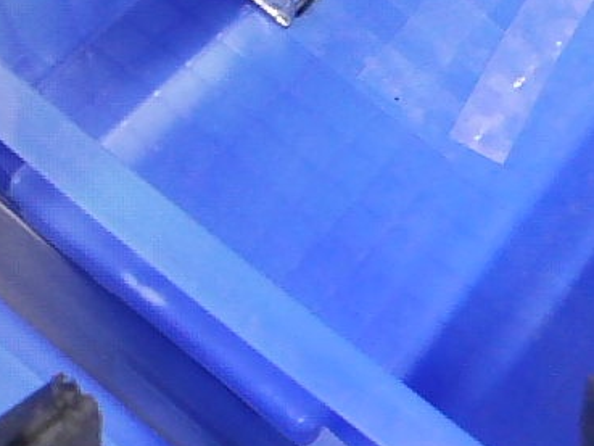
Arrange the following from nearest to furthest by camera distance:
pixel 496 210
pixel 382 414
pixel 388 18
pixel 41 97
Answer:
pixel 382 414, pixel 41 97, pixel 496 210, pixel 388 18

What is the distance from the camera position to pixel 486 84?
39.1cm

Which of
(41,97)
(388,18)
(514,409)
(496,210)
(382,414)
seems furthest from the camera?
(388,18)

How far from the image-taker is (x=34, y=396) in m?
0.094

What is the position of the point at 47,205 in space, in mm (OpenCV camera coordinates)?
(-64, -4, 208)

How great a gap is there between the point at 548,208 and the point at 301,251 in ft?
0.386

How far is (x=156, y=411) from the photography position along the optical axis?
31.5 centimetres

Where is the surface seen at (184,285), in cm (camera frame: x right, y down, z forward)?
(-2.6, 1.5, 18.6)

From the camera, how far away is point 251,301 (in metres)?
0.185

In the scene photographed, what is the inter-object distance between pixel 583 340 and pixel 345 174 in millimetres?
131

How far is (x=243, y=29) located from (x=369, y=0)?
67mm

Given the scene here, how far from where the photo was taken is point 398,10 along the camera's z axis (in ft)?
1.336

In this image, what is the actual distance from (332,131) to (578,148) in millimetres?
119

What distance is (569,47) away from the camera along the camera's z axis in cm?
40.0

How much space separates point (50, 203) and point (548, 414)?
22.7 cm

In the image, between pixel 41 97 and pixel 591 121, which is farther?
pixel 591 121

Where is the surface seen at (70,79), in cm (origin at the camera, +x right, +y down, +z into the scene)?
(-10.4, -6.6, 37.4)

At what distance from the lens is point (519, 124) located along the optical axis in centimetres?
38.3

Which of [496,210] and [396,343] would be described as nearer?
[396,343]

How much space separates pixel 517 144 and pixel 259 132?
124mm

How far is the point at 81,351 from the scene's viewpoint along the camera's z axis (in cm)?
32.0

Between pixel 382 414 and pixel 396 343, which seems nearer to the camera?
pixel 382 414

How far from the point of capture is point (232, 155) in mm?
373
